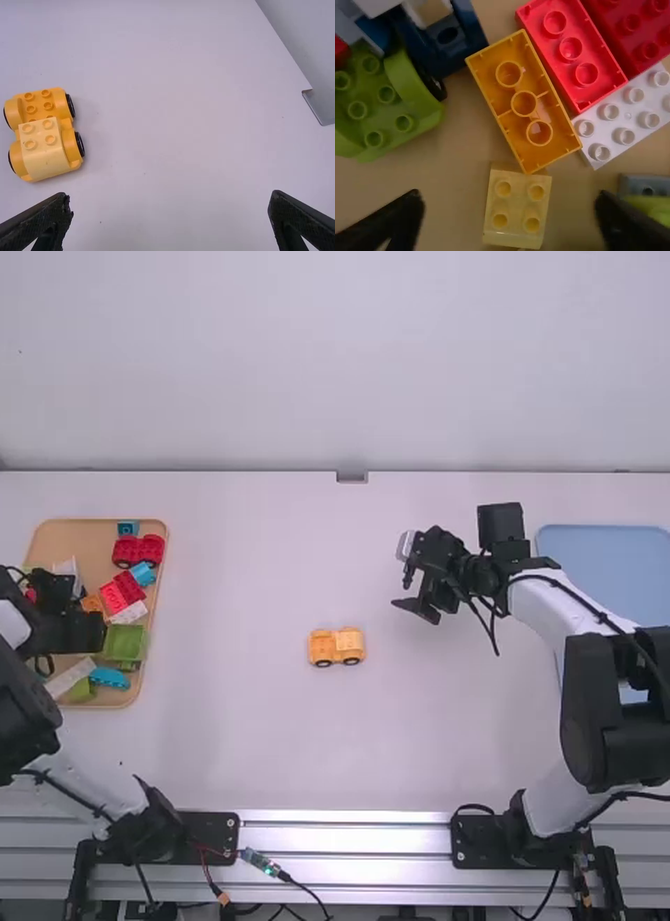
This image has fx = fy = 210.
Q1. Find the offset of the upturned bright-red brick @ (561,44) from the fingertip point, expressed in the gripper frame.
(A) 2.9 cm to the left, 6.5 cm up and 5.0 cm forward
(B) 2.9 cm to the left, 6.5 cm down and 5.0 cm forward
(C) 2.9 cm to the right, 6.5 cm up and 5.0 cm forward
(D) 2.9 cm to the right, 6.5 cm down and 5.0 cm forward
A1. (C) 2.9 cm to the right, 6.5 cm up and 5.0 cm forward

Q2. How far is the studs-up white brick @ (633,117) from my fingertips?
(A) 8.4 cm
(B) 14.0 cm
(C) 5.1 cm
(D) 23.2 cm
A2. (A) 8.4 cm

